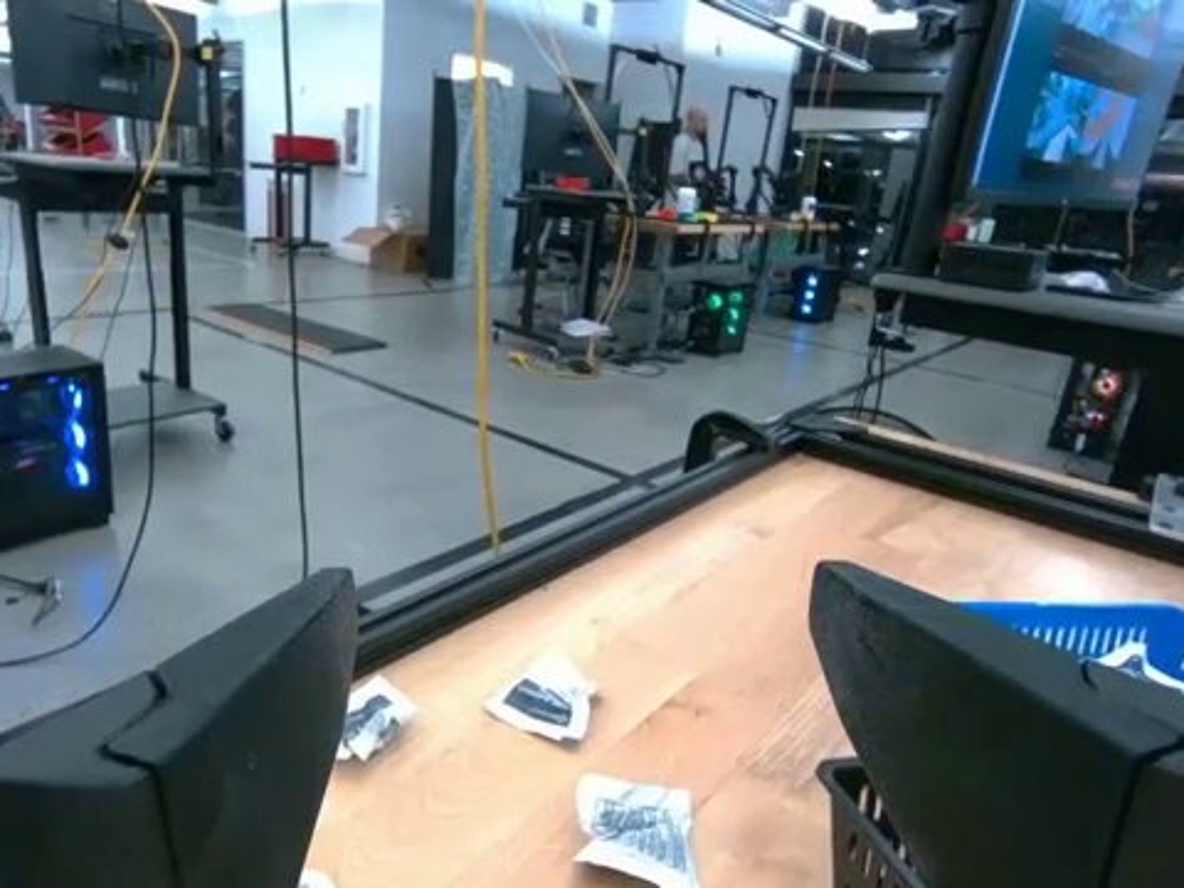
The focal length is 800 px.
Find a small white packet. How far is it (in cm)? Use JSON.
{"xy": [632, 815], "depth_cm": 31.0}
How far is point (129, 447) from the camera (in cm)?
235.9
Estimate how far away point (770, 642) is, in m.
0.45
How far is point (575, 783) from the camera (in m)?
0.34
